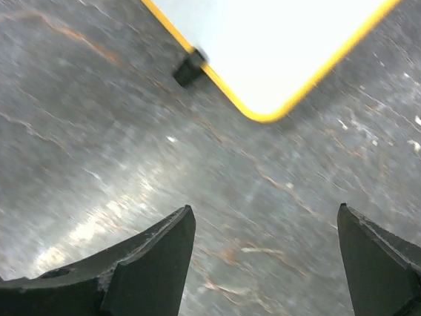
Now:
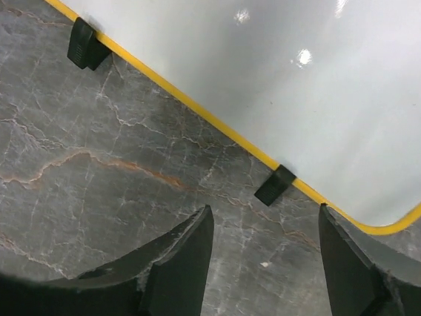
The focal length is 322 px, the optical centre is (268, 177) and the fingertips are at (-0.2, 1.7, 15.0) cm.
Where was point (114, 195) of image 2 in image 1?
[56, 55]
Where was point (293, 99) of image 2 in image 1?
out of view
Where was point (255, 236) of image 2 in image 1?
[168, 115]
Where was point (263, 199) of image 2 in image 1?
[180, 81]
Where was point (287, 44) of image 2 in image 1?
out of view
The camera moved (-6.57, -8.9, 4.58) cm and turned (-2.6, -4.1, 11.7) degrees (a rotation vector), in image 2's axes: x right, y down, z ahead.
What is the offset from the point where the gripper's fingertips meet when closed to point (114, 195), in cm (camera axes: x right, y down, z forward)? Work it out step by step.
Match in image 1: (56, 55)
Lens distortion: small
Corrected for the turn = (56, 55) rotated by (2.6, 4.1, -11.7) degrees = (64, 86)
Disparity in y = 86 − 195 = -109 px
Pixels from centre = 86 − 177 = -91 px
Depth = (focal length × move down − pixels from centre × move ahead) ÷ disparity = (322 × (-8.9) − (-91) × 4.58) ÷ (-109) = (-2865.8 − (-416.78)) ÷ (-109) = -2449.02 ÷ (-109) = 22.5 cm
Right of the camera = (x − centre x) × depth ÷ focal length = (114 − 268) × 22.5 ÷ 322 = -10.8 cm
Down from the camera = (y − centre y) × depth ÷ focal length = (195 − 177) × 22.5 ÷ 322 = 1.3 cm
From the fingertips = (right, down, depth) − fingertips = (-10.8, 1.3, 22.5) − (-0.2, 1.7, 15.0) = (-10.6, -0.4, 7.5) cm
Between the fingers? no
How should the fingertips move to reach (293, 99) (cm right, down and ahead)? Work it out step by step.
Match in image 1: out of view, so can't triangulate
Depth ≈ 17.9 cm
Right of the camera = (x − centre x) × depth ÷ focal length = (293 − 268) × 17.9 ÷ 322 = 1.4 cm
Down from the camera = (y − centre y) × depth ÷ focal length = (99 − 177) × 17.9 ÷ 322 = -4.3 cm
From the fingertips = (right, down, depth) − fingertips = (1.4, -4.3, 17.9) − (-0.2, 1.7, 15.0) = (1.6, -6.0, 2.9) cm
Between the fingers? no
